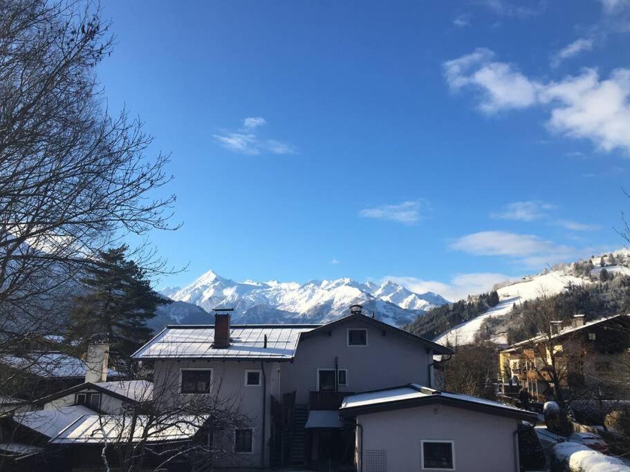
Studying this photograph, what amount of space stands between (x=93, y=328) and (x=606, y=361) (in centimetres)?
4023

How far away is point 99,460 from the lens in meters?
21.4

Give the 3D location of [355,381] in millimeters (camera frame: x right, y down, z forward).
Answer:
(2146, 7757, 28775)

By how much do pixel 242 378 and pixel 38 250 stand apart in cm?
1811

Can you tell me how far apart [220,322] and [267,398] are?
458 cm

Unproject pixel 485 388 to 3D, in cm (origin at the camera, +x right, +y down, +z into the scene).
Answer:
(1313, 1169, 4126)

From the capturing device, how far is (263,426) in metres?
25.3

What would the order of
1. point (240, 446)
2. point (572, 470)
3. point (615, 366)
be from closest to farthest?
1. point (572, 470)
2. point (240, 446)
3. point (615, 366)

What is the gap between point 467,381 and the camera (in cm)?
3555

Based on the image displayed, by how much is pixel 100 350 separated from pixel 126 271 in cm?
1602

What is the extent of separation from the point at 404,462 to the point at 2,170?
16.7m

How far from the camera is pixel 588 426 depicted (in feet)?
101

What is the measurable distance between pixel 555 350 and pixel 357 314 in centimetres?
1851

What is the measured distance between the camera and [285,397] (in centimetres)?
2744

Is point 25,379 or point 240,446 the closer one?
point 25,379

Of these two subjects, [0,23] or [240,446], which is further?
[240,446]

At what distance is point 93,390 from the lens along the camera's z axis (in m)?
26.4

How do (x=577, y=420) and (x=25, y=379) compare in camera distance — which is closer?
(x=25, y=379)

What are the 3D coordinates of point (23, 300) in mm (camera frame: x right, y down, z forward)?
(-5004, 1117, 9321)

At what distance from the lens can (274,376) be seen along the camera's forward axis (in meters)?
27.0

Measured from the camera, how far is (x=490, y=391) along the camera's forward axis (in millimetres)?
40794

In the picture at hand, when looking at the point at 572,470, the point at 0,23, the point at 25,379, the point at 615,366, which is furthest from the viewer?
the point at 615,366

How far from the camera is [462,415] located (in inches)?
783
